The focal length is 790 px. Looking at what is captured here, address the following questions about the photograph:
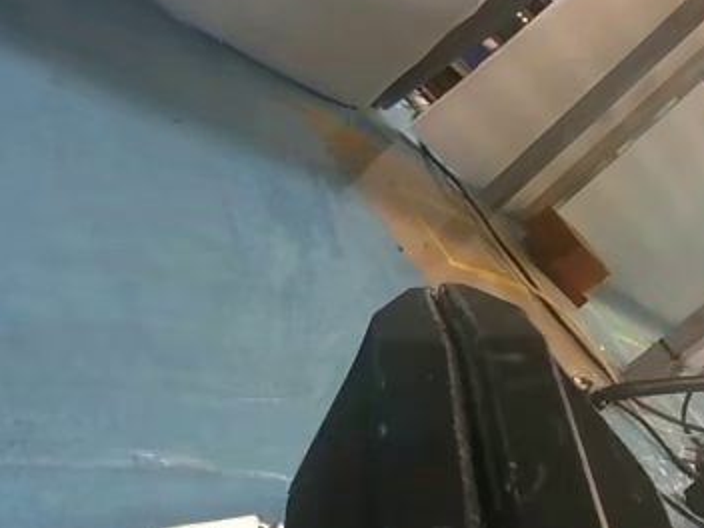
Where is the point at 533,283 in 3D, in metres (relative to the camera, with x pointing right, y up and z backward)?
(0.224, -0.023, -0.973)

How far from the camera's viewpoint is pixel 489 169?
116.9 cm

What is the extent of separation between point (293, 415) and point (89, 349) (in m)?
0.106

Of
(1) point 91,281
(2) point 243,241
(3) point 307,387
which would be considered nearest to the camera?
(1) point 91,281

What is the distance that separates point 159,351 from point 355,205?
36.9 cm

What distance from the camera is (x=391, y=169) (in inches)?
34.67

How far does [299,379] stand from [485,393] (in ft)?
1.048

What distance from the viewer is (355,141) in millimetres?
845

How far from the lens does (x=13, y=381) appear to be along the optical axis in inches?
9.89

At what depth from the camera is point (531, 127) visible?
1.140 meters

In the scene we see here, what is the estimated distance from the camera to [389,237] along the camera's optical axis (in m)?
0.676

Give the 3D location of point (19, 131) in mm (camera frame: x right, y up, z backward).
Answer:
(-157, 63, -367)

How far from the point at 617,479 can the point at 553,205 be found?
1.078 meters

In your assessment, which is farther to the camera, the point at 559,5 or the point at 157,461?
the point at 559,5

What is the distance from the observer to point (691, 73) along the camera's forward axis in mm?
1007

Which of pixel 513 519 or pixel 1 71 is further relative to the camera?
pixel 1 71

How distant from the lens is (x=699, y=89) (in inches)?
40.12

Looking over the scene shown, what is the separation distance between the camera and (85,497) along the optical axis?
0.783 feet

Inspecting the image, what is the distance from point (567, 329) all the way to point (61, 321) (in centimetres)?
72.0

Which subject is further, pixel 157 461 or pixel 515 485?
pixel 157 461

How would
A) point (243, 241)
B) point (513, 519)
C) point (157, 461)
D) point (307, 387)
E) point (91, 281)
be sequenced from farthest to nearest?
point (243, 241) → point (307, 387) → point (91, 281) → point (157, 461) → point (513, 519)

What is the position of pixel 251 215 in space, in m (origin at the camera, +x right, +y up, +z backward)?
(-0.063, 0.031, -0.496)

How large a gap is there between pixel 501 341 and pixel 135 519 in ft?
0.657
